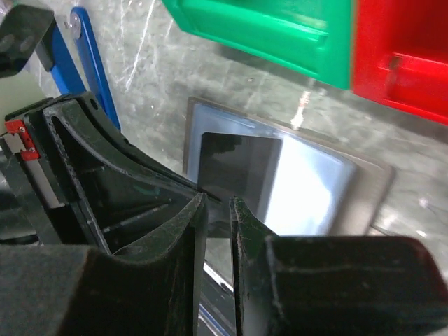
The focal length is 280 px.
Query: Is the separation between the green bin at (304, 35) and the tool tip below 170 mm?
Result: yes
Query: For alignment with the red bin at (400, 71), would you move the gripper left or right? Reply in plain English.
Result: Compared with the jaws, the red bin at (400, 71) is off to the right.
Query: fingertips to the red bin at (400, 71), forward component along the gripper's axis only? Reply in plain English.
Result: The along-axis distance from the fingertips to the red bin at (400, 71) works out to 0.7 cm.
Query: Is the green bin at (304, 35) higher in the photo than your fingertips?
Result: Yes.
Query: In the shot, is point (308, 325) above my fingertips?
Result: No.
